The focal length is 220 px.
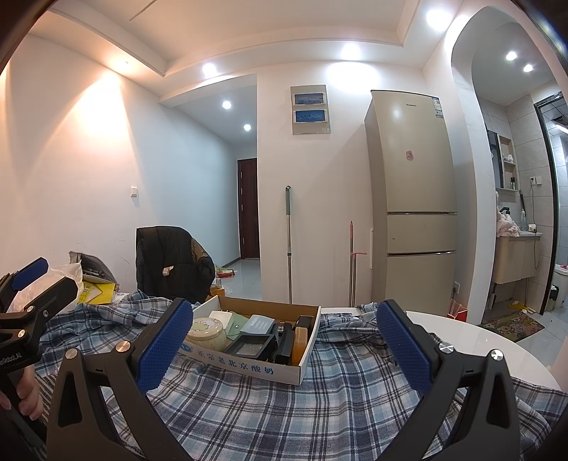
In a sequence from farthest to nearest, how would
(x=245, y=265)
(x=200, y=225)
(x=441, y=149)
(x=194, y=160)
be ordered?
(x=245, y=265), (x=200, y=225), (x=194, y=160), (x=441, y=149)

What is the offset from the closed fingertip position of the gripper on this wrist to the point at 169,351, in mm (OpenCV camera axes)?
(-49, 11, -56)

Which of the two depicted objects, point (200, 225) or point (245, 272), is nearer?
point (200, 225)

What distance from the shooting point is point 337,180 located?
1.69 m

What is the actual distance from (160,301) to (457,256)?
1.94m

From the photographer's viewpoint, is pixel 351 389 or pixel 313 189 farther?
pixel 313 189

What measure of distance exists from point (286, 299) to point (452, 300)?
4.705 feet

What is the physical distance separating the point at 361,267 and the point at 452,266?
2.468ft

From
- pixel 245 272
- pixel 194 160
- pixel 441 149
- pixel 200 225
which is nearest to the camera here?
pixel 441 149

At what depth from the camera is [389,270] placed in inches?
47.99

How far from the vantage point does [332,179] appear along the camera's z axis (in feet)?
5.57

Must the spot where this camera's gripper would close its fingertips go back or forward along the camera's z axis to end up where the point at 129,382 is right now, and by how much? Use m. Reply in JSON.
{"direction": "back", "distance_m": 0.087}

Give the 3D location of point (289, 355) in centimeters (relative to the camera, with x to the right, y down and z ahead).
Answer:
(0.8, 15.8, 26.1)

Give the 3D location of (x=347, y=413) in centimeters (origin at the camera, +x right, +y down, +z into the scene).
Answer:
(7.5, 20.9, 18.6)

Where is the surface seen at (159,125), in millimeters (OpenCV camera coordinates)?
(-1483, -1340, 2073)

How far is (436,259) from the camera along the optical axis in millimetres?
1139

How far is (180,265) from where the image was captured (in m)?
1.47

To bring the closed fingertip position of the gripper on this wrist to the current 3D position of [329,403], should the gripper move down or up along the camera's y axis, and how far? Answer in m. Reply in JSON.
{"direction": "down", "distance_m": 0.172}

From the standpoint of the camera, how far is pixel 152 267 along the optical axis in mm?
1417

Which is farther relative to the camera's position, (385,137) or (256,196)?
(256,196)

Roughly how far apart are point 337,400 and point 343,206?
63.34 inches

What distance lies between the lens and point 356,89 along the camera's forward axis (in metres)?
1.57

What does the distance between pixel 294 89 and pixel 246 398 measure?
213.6 centimetres

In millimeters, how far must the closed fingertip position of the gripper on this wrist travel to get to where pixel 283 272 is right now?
1727

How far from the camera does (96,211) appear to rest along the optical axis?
135.1 centimetres

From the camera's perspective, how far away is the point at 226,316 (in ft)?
1.33

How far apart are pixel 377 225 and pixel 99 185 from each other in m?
2.31
